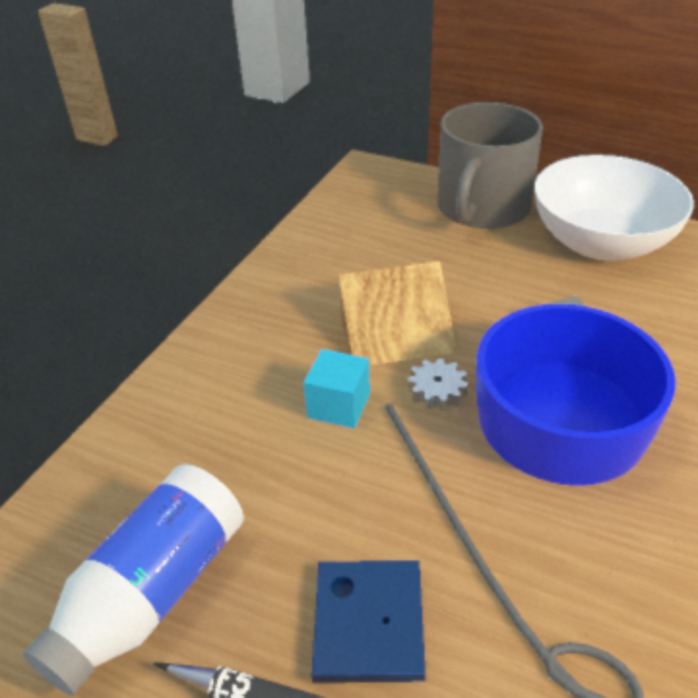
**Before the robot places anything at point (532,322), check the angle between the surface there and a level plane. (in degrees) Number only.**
86

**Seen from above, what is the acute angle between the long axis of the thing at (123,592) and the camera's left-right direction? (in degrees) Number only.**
59

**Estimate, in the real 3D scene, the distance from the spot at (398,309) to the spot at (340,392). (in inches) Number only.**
4

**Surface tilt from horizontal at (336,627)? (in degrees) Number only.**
0

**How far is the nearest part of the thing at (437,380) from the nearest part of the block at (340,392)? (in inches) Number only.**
1

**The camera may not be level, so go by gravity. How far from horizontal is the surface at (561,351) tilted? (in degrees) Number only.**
82

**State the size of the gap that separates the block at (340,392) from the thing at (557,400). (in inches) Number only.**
3

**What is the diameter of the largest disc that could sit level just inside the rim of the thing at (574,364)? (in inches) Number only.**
4

